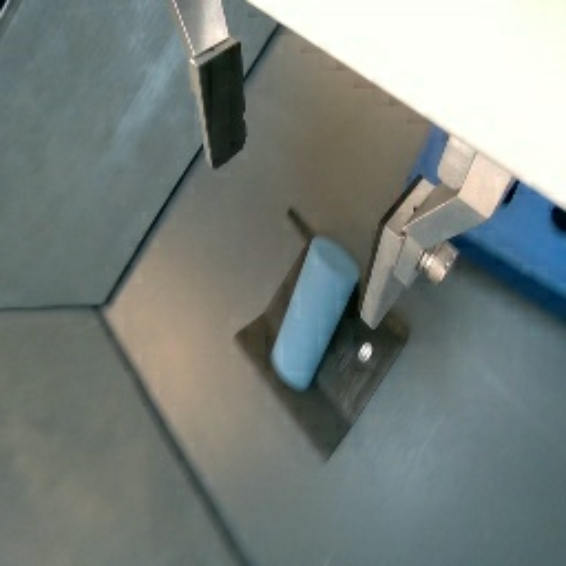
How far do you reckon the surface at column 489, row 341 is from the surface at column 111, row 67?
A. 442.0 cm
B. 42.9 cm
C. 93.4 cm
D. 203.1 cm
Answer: B
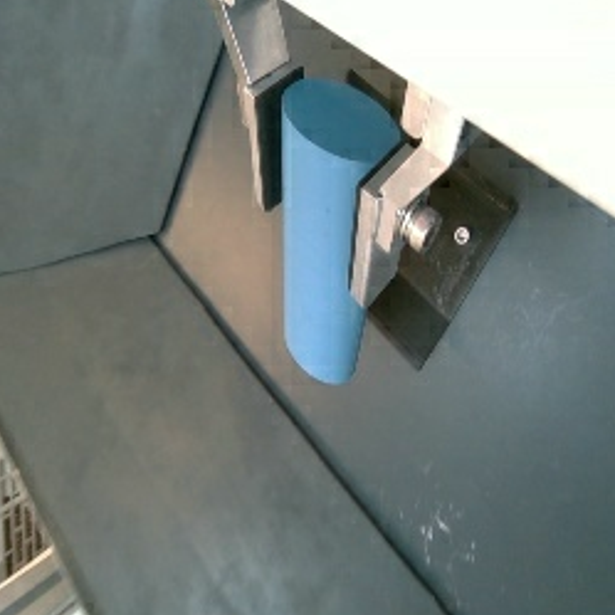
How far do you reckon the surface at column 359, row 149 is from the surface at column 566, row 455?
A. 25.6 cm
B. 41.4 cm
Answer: A
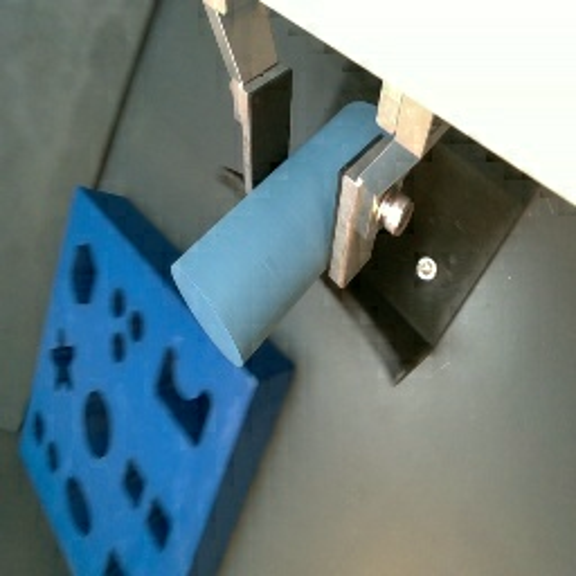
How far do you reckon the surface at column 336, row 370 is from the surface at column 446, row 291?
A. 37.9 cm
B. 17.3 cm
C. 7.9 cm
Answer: C
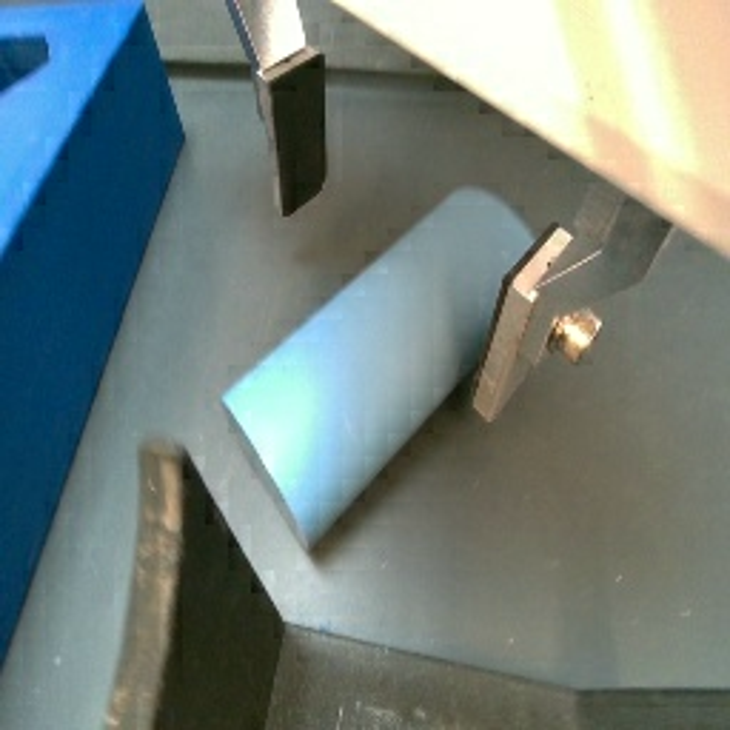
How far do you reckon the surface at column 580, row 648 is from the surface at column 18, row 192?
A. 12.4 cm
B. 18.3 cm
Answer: B
